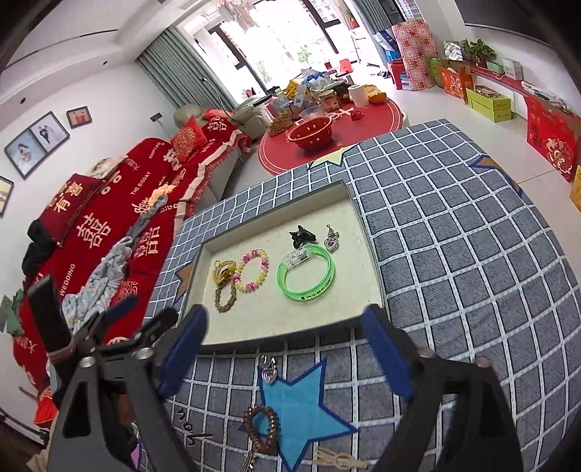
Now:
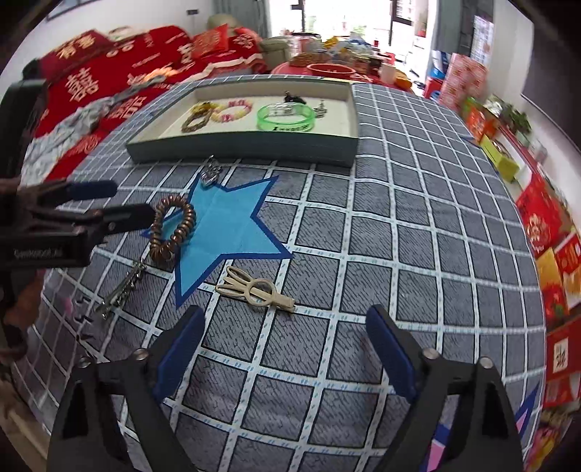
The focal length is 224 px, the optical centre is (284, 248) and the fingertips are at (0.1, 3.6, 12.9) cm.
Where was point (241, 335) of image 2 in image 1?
out of view
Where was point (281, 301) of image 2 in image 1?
[359, 465]
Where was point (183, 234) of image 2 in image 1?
[274, 432]
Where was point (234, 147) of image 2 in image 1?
[277, 340]
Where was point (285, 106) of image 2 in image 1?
[298, 253]
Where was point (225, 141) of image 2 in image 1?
[267, 341]
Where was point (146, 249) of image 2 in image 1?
[250, 441]
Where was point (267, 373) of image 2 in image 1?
out of view
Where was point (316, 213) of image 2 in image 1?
[368, 389]
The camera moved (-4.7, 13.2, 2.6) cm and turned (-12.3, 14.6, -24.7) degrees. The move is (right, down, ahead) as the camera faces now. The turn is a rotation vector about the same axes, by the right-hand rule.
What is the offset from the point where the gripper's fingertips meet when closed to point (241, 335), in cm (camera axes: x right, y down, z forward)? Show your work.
Same point in image 1: out of view, so can't triangulate
Estimated depth ~ 12.9 cm
Right of the camera ~ -2.6 cm
Down from the camera ~ 5.4 cm
Offset = (right, down, depth) - fingertips = (-2.6, 5.4, 12.9) - (0.1, 3.6, 12.9) = (-2.7, 1.8, 0.0) cm
Would the fingertips close on that exact spot? maybe
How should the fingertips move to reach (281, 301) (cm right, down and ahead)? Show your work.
Same point in image 1: (359, 465)
Lens distortion: too large to triangulate
Estimated depth ~ 13.2 cm
Right of the camera = (x - centre x) * depth / focal length = (281 - 284) * 13.2 / 224 = -0.2 cm
Down from the camera = (y - centre y) * depth / focal length = (301 - 248) * 13.2 / 224 = 3.1 cm
Offset = (right, down, depth) - fingertips = (-0.2, 3.1, 13.2) - (0.1, 3.6, 12.9) = (-0.3, -0.5, 0.3) cm
Would the fingertips close on that exact spot? yes
